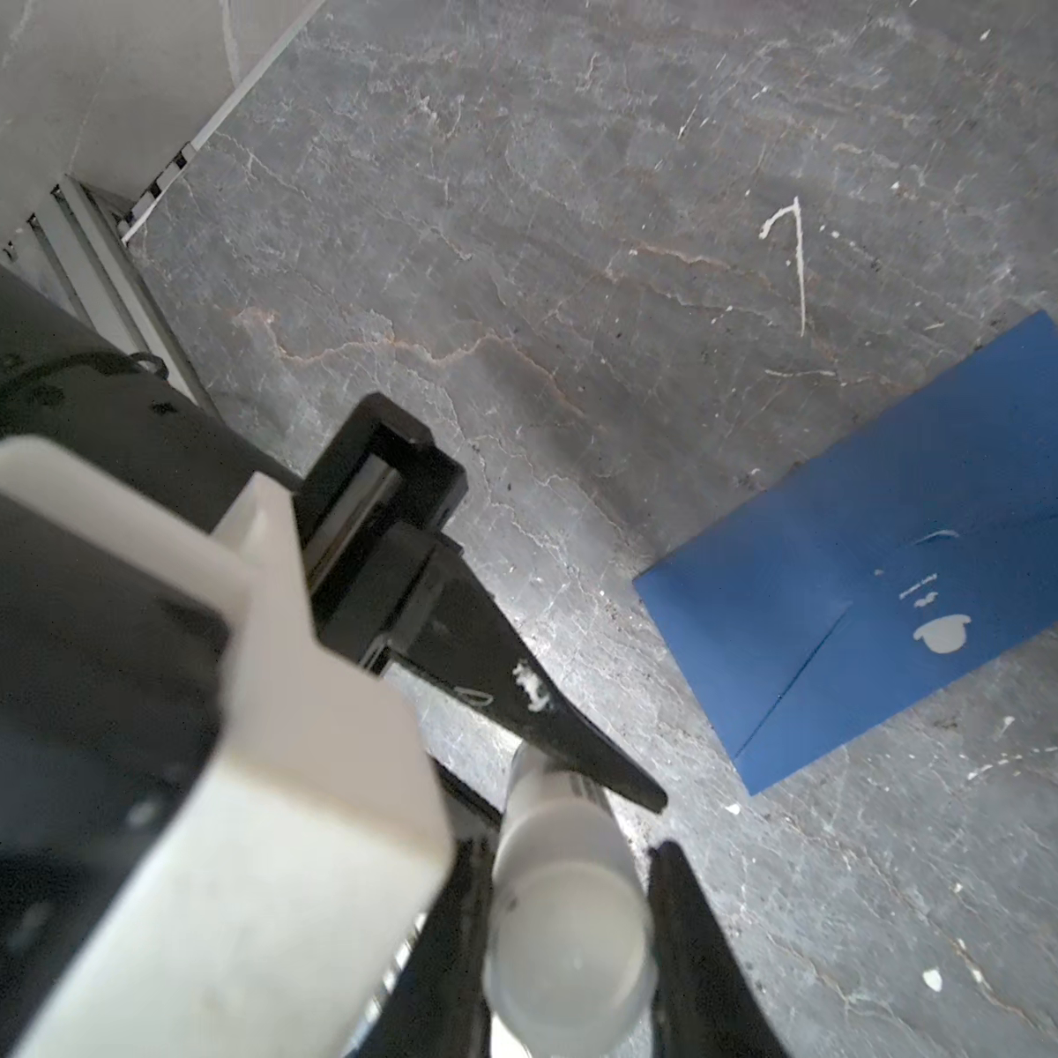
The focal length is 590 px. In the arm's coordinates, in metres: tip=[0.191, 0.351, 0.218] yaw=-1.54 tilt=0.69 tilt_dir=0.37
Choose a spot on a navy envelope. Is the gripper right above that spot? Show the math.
Navy envelope: pixel (1003, 497)
Where the gripper would land: (569, 868)
Gap right in the picture ≈ 0.146 m
Gap up in the picture ≈ 0.092 m
Picture right, in the arm's axes = (cos(yaw), sin(yaw)) = (cos(-1.54), sin(-1.54)) = (0.031, -1.000)
Picture up, in the arm's axes = (-sin(yaw), cos(yaw)) = (1.000, 0.031)
Move = gap right * picture right + gap up * picture up = 0.146 * (0.031, -1.000) + 0.092 * (1.000, 0.031) = (0.097, -0.143) m
Goal = tip + move = (0.191, 0.351) + (0.097, -0.143) = (0.288, 0.208) m
Length of the move = sqrt(0.097^2 + (-0.143)^2) = 0.173 m
Lined up (within 0.02 m)? 0.173 >= 0.02, so no
